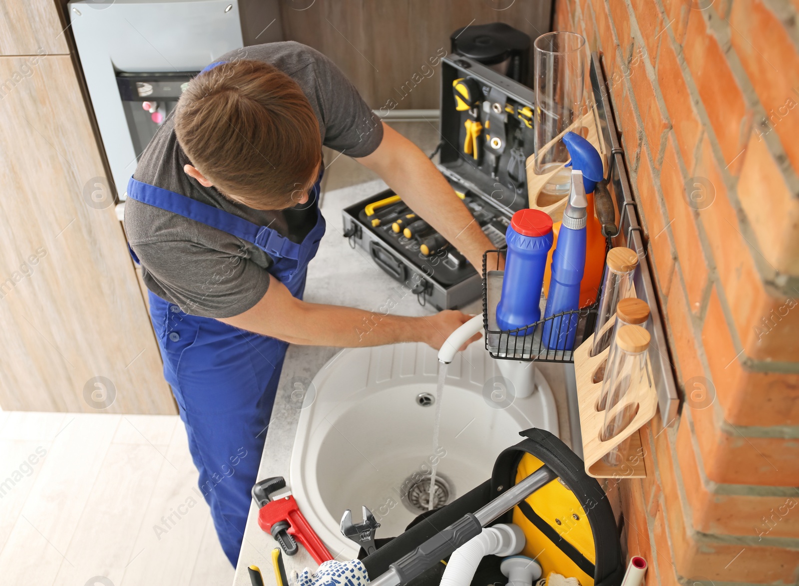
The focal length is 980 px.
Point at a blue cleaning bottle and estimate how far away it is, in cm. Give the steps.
Pixel: (567, 270)
Opposite edges: (557, 348), (581, 171)
Apparent size = √((581 - 557)² + (348 - 171)²) = 179 px
Actual size ≈ 23.6 cm
Depth = focal length · actual size / apparent size = 980 · 23.6 / 179 = 129.2 cm
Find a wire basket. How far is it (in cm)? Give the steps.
Pixel: (533, 334)
Opposite edges: (483, 301), (577, 346)
Apparent size = √((577 - 483)² + (346 - 301)²) = 104 px
Actual size ≈ 14.6 cm
Depth = focal length · actual size / apparent size = 980 · 14.6 / 104 = 137.6 cm
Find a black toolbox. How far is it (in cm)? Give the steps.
Pixel: (467, 177)
Opposite edges: (411, 290), (510, 79)
Apparent size = √((510 - 411)² + (290 - 79)²) = 233 px
Actual size ≈ 47.8 cm
Depth = focal length · actual size / apparent size = 980 · 47.8 / 233 = 201.0 cm
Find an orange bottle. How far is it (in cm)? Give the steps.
Pixel: (591, 257)
Opposite edges: (580, 306), (591, 191)
Apparent size = √((591 - 580)² + (306 - 191)²) = 116 px
Actual size ≈ 16.0 cm
Depth = focal length · actual size / apparent size = 980 · 16.0 / 116 = 135.2 cm
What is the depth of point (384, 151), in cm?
186.8
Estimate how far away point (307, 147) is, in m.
1.447
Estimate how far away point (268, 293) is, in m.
1.645
